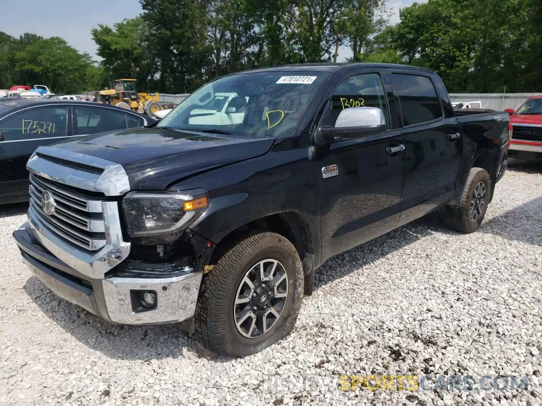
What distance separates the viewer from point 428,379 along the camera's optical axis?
2.70m

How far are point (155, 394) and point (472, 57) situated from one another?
36.2 metres

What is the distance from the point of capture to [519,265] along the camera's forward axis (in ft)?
14.4

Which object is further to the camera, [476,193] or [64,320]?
[476,193]

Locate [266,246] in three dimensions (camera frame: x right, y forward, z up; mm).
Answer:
(-30, 2723, -286)

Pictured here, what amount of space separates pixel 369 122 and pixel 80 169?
203 cm

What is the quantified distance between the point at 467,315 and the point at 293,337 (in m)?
1.48

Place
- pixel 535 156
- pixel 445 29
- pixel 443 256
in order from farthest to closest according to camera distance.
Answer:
pixel 445 29, pixel 535 156, pixel 443 256

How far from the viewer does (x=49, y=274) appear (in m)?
2.75

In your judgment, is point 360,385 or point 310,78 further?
point 310,78

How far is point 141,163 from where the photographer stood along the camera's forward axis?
2.40 m

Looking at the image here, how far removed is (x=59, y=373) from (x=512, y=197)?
7.33 meters

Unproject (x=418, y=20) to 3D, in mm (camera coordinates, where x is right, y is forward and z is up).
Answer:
(15186, 42938, 18812)

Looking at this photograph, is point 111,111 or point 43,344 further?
point 111,111

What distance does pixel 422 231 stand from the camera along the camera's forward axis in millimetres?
5438

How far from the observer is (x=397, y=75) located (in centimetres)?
409

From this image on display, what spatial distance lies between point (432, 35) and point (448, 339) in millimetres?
42070

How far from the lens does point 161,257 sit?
2377 mm

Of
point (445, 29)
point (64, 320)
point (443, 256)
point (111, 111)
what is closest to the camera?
point (64, 320)

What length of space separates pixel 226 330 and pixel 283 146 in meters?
1.28

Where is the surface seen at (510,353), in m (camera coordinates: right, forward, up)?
(1.69, 2.94, -1.06)

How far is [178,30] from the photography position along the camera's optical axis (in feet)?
155

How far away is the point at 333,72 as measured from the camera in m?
3.41
